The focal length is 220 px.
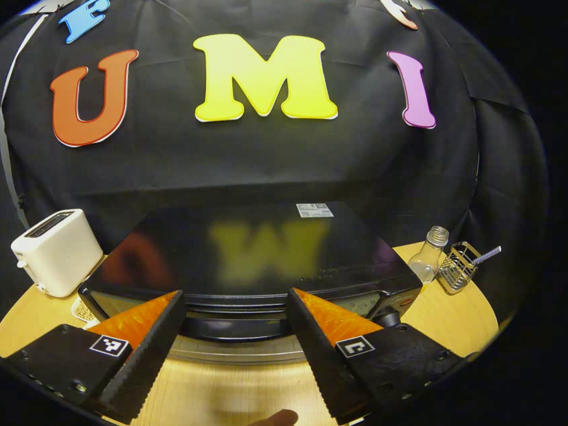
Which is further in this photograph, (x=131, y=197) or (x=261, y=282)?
(x=131, y=197)

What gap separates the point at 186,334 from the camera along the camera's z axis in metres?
0.117

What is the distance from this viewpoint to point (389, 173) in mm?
522

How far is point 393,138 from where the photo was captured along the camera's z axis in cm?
48.6

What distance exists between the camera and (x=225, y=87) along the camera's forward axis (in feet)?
1.242

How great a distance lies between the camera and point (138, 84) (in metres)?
0.322

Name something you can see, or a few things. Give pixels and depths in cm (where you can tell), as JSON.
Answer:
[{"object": "clear glass bottle", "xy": [429, 255]}, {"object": "door handle", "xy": [235, 323], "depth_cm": 13.2}, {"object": "glossy black electric oven", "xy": [249, 255], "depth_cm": 19.0}, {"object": "cream plastic toaster", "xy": [57, 251]}, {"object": "pale wooden desk", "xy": [215, 396]}, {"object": "small wire basket", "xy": [457, 267]}]

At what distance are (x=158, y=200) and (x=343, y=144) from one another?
46.2 centimetres

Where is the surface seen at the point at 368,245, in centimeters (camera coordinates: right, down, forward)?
(9.1, 3.8, 21.1)

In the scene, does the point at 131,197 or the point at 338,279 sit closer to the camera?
the point at 338,279

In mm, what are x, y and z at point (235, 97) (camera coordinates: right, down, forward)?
(-93, -283, 392)

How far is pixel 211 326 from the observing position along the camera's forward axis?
12.6cm

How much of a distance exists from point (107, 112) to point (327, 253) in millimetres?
566

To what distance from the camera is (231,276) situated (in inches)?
6.38

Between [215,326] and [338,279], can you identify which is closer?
[215,326]

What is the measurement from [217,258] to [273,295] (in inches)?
2.70

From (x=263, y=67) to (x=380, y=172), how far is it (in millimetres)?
410

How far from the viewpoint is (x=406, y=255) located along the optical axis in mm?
489
